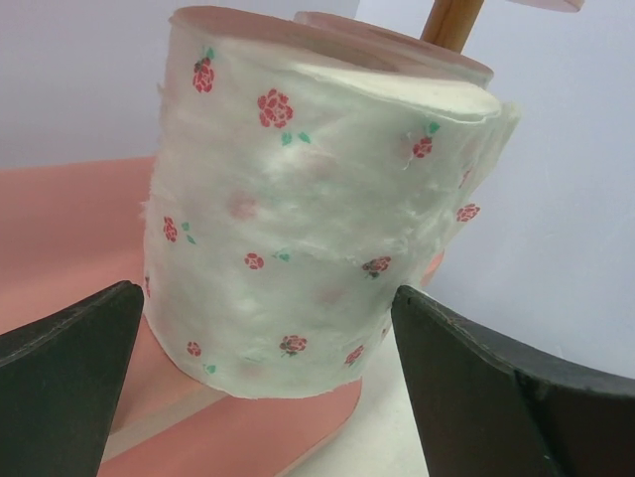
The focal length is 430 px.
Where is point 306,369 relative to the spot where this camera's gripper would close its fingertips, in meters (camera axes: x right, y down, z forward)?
(0.015, 0.027, 0.001)

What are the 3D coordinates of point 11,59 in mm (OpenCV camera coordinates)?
(-235, -138, 308)

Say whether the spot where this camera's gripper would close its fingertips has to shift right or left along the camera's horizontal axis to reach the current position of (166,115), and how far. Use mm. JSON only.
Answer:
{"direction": "left", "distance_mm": 25}

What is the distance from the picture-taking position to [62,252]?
0.602ft

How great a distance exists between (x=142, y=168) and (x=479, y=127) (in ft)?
0.71

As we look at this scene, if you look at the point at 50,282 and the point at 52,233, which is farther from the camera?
the point at 52,233

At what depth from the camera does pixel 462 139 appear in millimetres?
114

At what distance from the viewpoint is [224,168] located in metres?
0.11

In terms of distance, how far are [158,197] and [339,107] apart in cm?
6.7

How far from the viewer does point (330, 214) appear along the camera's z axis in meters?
0.11

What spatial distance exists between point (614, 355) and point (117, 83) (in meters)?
0.63

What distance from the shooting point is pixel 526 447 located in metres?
0.07

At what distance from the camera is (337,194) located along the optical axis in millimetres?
111

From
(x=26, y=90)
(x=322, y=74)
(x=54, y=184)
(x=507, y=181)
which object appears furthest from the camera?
(x=507, y=181)

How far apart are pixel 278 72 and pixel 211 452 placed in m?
0.29

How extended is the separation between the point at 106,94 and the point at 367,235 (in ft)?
1.20

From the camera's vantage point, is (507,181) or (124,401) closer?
(124,401)

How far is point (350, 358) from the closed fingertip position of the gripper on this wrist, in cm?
4.0

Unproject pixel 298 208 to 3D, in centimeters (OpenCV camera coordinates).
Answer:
(-0.5, -0.8, 11.2)

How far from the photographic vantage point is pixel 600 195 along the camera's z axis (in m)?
0.51

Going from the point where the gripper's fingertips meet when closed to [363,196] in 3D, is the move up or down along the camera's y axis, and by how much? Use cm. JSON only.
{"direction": "up", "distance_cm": 3.0}

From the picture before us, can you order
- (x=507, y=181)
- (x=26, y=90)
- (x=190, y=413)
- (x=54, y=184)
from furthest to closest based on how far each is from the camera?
(x=507, y=181) → (x=26, y=90) → (x=54, y=184) → (x=190, y=413)

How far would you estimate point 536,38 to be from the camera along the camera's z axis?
1.647 feet

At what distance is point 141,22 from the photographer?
37.5cm

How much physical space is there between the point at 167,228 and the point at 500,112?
0.334 feet

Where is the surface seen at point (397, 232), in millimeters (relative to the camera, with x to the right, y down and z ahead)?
(22, -2, 123)

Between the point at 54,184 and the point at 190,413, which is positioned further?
the point at 54,184
